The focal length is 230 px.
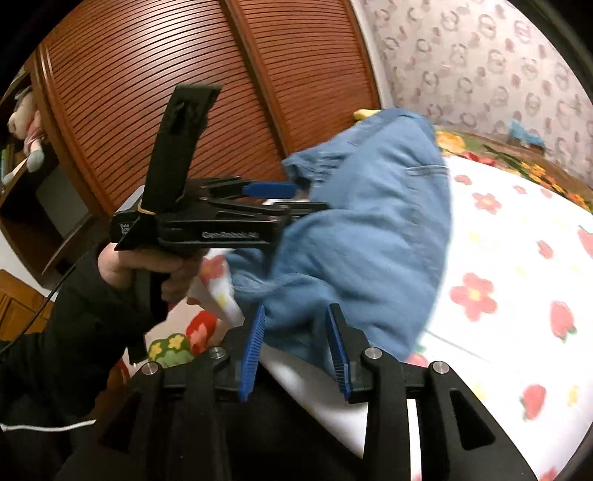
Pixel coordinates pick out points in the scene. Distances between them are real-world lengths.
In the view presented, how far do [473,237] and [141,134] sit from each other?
837mm

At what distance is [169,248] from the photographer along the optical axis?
15.1 centimetres

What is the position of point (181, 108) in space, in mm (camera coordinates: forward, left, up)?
(118, 76, 96)

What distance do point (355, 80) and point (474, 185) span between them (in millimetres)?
956

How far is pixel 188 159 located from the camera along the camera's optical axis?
13.4 centimetres

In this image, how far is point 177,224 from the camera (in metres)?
0.131

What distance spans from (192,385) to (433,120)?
7.454ft

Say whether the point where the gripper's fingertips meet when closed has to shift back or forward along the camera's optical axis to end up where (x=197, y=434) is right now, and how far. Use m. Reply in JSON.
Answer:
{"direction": "back", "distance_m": 0.086}

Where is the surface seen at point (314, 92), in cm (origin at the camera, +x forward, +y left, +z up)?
(79.3, -7.9, 67.2)

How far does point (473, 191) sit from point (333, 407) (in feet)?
1.257

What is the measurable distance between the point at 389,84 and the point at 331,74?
51.60 inches

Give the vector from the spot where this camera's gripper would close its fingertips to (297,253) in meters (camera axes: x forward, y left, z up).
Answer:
(0.032, -0.001, 0.036)

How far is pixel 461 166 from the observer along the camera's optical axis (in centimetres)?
35.1

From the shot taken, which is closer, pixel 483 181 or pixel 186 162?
pixel 186 162

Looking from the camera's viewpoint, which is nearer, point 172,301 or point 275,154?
point 172,301

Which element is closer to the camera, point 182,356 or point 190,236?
point 190,236

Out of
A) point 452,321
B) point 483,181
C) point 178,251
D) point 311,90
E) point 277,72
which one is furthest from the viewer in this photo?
point 311,90

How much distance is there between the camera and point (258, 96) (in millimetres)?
698

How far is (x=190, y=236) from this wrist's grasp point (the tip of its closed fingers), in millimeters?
83

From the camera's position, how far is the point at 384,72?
5.018 feet

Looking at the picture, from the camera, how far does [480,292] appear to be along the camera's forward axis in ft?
0.619

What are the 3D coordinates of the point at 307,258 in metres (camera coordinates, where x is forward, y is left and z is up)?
(0.160, -0.009, -0.003)

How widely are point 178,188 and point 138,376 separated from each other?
121mm

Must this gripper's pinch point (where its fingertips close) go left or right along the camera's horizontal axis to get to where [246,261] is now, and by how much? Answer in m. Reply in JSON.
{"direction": "left", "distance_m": 0.035}

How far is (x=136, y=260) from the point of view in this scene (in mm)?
144

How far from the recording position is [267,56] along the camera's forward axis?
603 mm

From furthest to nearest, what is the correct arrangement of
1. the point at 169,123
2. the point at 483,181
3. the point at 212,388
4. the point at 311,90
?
the point at 311,90
the point at 483,181
the point at 169,123
the point at 212,388
